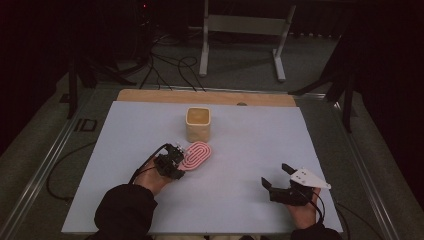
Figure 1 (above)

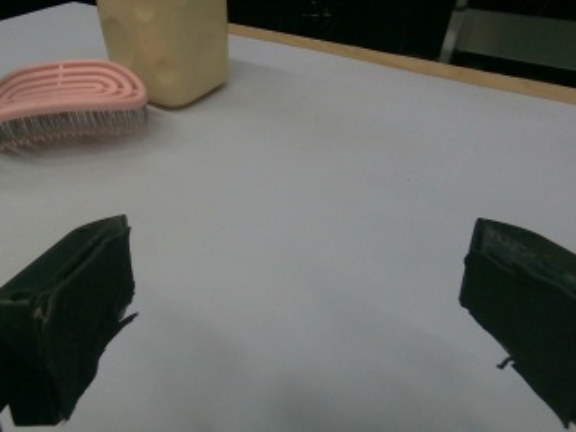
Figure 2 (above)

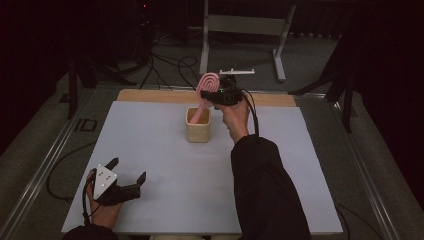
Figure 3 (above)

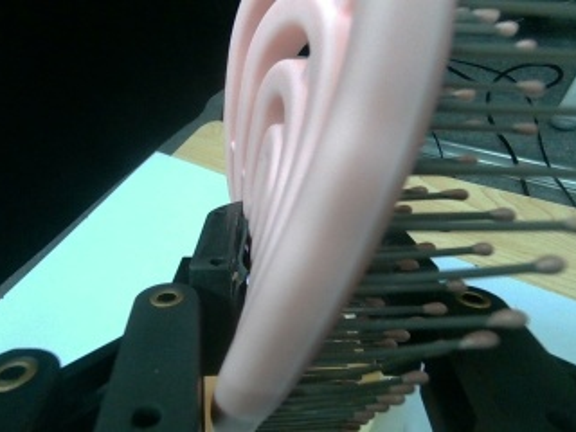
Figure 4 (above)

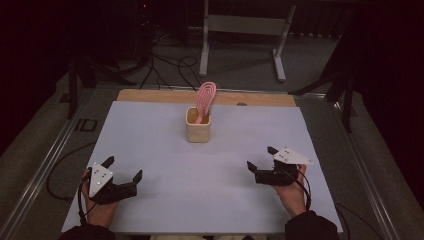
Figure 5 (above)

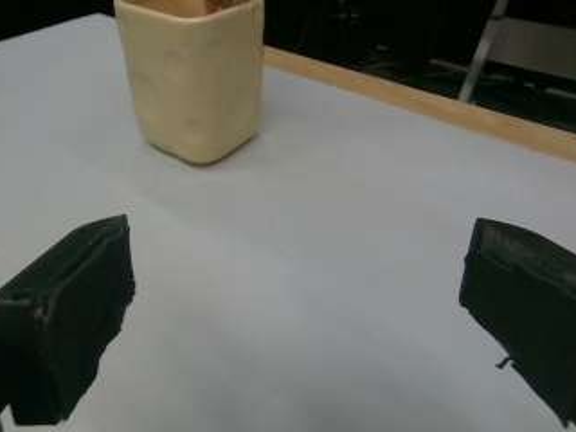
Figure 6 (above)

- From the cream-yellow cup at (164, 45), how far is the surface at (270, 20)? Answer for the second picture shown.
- 138.0 centimetres
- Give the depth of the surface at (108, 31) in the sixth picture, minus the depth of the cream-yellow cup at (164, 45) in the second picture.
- 23.4 centimetres
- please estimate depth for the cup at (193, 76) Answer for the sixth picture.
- 24.7 centimetres
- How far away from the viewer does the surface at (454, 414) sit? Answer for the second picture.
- 15.0 centimetres
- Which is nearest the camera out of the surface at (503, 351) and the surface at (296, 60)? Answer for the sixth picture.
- the surface at (503, 351)
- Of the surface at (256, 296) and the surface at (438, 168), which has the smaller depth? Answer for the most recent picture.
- the surface at (256, 296)
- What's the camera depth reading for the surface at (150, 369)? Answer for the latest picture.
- 18.4 centimetres
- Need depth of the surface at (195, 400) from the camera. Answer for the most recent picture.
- 17.6 centimetres
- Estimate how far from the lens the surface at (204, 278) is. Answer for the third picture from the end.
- 7.7 centimetres
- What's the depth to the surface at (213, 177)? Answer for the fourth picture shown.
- 44.5 centimetres
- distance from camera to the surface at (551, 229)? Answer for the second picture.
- 22.8 centimetres
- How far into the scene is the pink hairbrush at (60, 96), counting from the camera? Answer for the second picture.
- 26.0 centimetres
